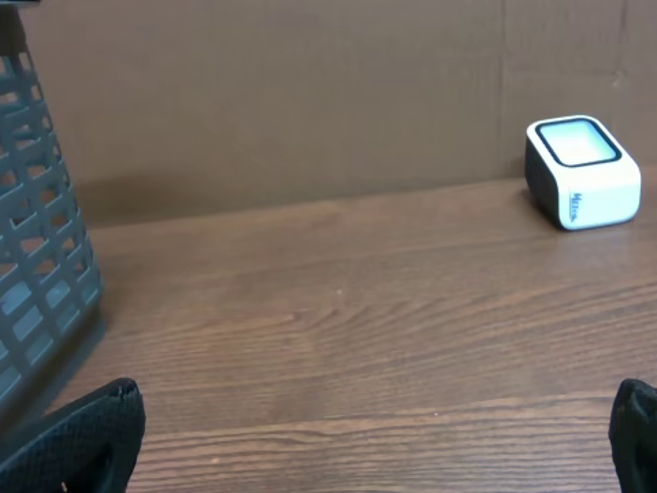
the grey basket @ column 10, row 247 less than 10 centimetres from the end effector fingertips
No

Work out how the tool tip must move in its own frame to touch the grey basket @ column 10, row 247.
Left: 24.2 centimetres, down: 5.8 centimetres and forward: 19.5 centimetres

